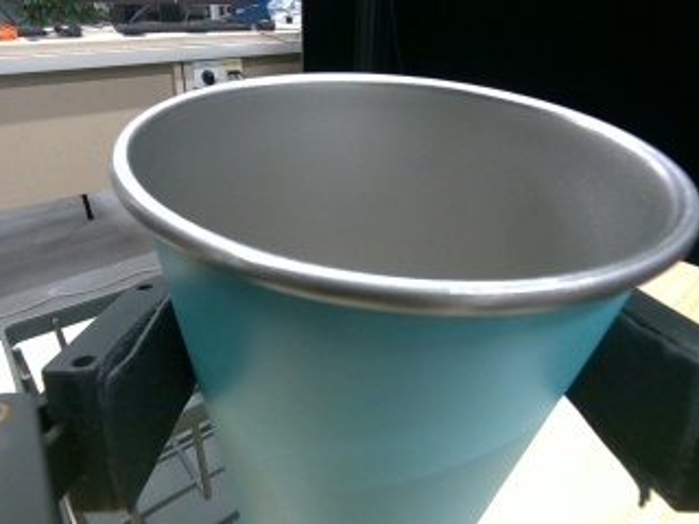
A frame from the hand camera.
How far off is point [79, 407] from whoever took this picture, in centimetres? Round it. 6 cm from the camera.
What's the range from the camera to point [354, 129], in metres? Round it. The depth is 0.11 m.
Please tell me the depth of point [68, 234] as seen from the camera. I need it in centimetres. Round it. Estimated at 190 cm.
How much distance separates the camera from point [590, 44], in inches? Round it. 36 in, roughly.
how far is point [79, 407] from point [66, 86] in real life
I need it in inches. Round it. approx 60 in
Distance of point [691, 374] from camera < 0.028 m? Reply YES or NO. NO.
